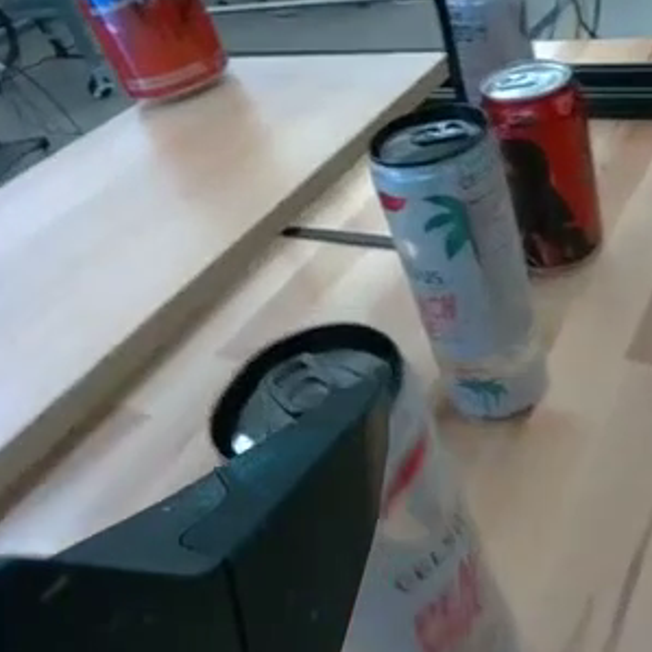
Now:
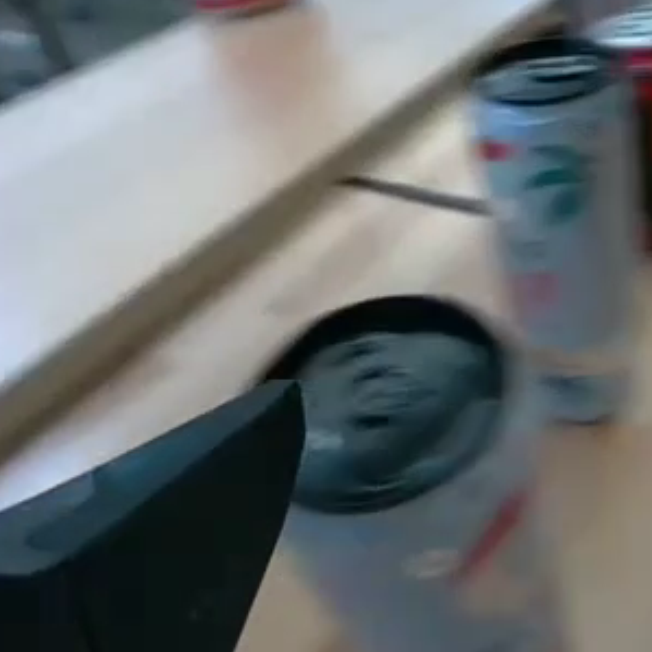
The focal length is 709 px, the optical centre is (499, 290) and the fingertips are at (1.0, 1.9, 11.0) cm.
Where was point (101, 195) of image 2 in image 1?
[74, 275]
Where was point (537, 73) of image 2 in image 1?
[419, 138]
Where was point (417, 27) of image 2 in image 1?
[331, 94]
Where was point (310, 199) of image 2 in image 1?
[257, 251]
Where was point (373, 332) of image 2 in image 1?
[305, 357]
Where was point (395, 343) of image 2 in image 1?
[321, 362]
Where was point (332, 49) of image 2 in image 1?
[259, 121]
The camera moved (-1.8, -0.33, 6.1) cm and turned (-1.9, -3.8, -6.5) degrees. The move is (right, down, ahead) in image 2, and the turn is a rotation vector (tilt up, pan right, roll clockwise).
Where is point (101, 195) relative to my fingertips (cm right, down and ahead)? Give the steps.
Match in image 1: (74, 275)
Lens distortion: small
Corrected for the turn = (74, 275) rotated by (1.9, 3.8, 6.5) degrees = (140, 209)
Parallax in x = 140 - 101 = 39 px
Pixels from centre = 140 - 499 = -359 px
Depth = (focal length × move right - pixels from centre × move ahead) / parallax = (709 × (-1.8) - (-359) × 6.1) / 39 = (-1276.2 - (-2189.9)) / 39 = 913.7 / 39 = 23.4 cm
Right of the camera = (x - centre x) × depth / focal length = (101 - 499) × 23.4 / 709 = -13.1 cm
Down from the camera = (y - centre y) × depth / focal length = (195 - 290) × 23.4 / 709 = -3.1 cm
From the fingertips = (right, down, depth) - fingertips = (-13.1, -3.1, 23.4) - (1.0, 1.9, 11.0) = (-14.1, -5.0, 12.4) cm
Between the fingers? no
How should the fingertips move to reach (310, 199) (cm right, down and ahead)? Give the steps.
Match in image 1: (257, 251)
Lens distortion: small, but the shift is too small to rely on once the turn is undone
Depth ≈ 23.6 cm
Right of the camera = (x - centre x) × depth / focal length = (310 - 499) × 23.6 / 709 = -6.3 cm
Down from the camera = (y - centre y) × depth / focal length = (199 - 290) × 23.6 / 709 = -3.0 cm
From the fingertips = (right, down, depth) - fingertips = (-6.3, -3.0, 23.6) - (1.0, 1.9, 11.0) = (-7.3, -4.9, 12.6) cm
Between the fingers? no
